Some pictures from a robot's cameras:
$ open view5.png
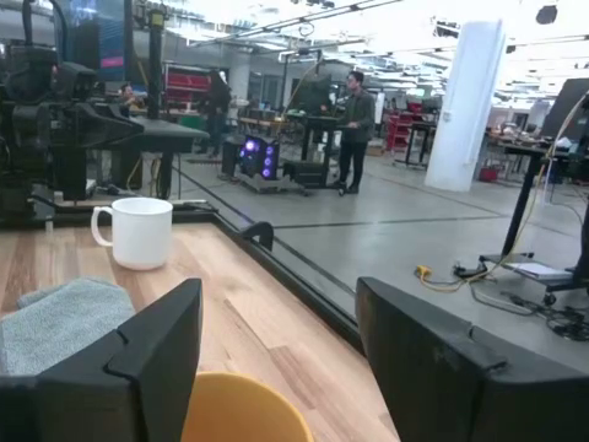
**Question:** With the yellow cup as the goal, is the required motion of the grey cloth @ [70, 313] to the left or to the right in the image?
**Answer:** right

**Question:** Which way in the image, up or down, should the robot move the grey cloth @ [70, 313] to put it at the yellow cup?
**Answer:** down

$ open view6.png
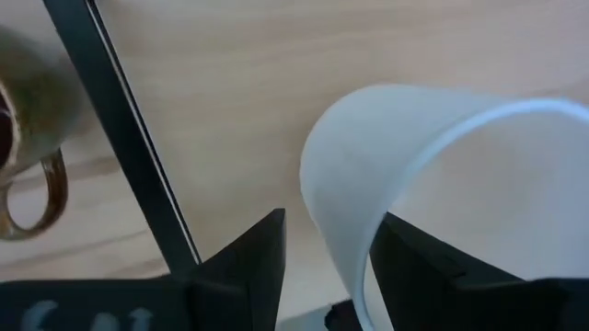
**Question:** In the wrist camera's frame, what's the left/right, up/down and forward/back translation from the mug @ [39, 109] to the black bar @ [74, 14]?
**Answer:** right: 7.8 centimeters / up: 1.8 centimeters / back: 7.6 centimeters

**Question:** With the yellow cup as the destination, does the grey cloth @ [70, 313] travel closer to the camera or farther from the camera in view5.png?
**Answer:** closer

